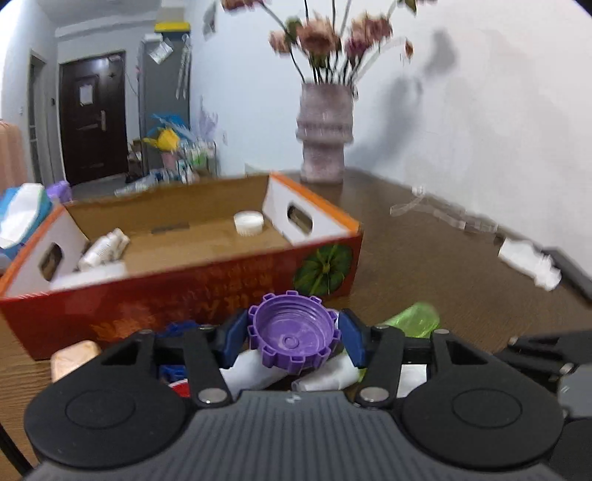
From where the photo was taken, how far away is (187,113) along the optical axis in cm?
259.6

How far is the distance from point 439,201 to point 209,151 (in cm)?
171.9

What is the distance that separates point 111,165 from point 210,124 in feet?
9.53

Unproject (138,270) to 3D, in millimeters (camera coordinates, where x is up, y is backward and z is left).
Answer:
(-28, -289, 185)

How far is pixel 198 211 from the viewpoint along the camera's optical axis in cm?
39.2

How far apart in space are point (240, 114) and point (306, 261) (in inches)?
62.51

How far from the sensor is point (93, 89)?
2.96 metres

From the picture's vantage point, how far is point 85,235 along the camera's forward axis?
1.061ft

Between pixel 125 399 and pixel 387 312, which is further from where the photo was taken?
pixel 387 312

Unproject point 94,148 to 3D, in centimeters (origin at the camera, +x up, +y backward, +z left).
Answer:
(159.7, -340.0, 325.3)

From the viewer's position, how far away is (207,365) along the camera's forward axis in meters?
0.07

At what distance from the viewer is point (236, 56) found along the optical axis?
4.666 feet

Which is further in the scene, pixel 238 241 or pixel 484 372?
pixel 238 241

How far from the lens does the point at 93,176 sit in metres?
3.58

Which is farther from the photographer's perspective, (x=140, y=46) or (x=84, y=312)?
(x=140, y=46)

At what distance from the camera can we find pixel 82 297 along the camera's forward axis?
0.496ft

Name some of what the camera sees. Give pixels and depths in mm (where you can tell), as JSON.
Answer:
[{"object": "small white bottle", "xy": [103, 249], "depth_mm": 278}, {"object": "white cap", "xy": [248, 222], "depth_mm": 378}, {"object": "purple notched cap", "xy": [293, 331], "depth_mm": 158}, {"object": "tissue pack", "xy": [22, 214]}, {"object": "red cardboard box", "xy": [177, 292], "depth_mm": 185}]

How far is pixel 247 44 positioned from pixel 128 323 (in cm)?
164.4
